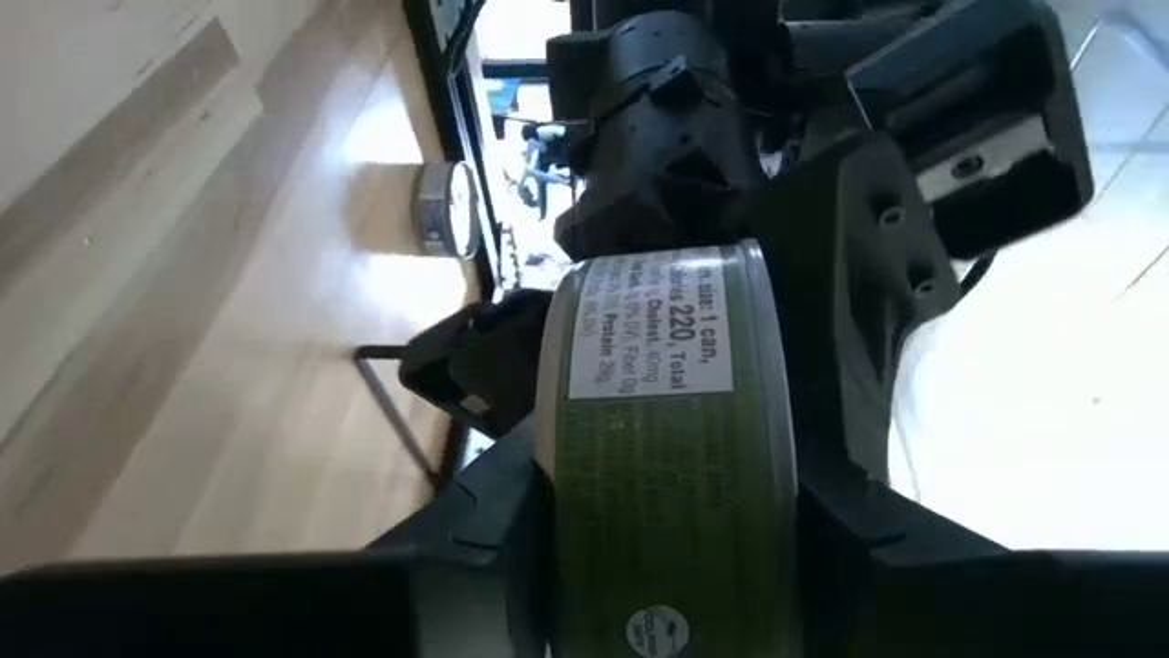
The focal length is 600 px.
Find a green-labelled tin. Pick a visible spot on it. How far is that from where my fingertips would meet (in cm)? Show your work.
Where the fingertips would meet: at (655, 434), depth ≈ 10.9 cm
Green-labelled tin: at (667, 446), depth ≈ 7.6 cm
Ahead = object depth - fingertip depth = 7.6 - 10.9 = -3.3 cm
Right of the fingertips ≈ -0.2 cm
Down from the fingertips ≈ -0.4 cm
Straight-line distance = sqrt(ahead^2 + right^2 + down^2) = sqrt((-3.3)^2 + (-0.2)^2 + (-0.4)^2) = 3.3 cm
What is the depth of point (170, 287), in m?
0.23
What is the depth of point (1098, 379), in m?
2.63
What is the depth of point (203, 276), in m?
0.25
